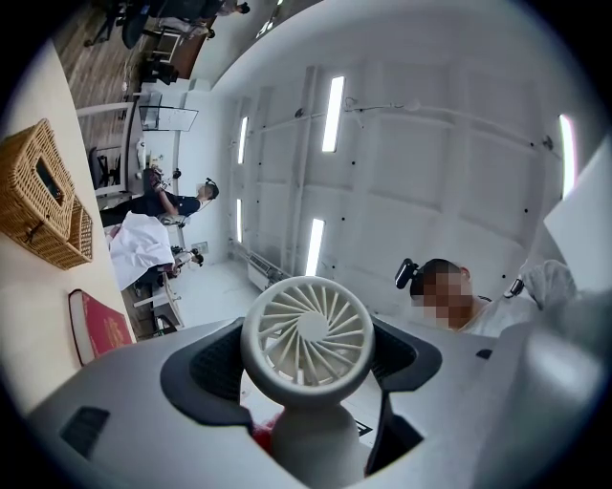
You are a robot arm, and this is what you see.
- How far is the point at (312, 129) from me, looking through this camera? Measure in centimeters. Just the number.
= 267.5
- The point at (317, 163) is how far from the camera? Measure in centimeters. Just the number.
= 286.3
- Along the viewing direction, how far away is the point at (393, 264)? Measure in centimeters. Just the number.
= 245.0
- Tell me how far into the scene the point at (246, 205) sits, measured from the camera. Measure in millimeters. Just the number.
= 4106
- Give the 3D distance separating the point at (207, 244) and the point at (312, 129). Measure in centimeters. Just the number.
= 468.5
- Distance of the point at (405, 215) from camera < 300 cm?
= yes
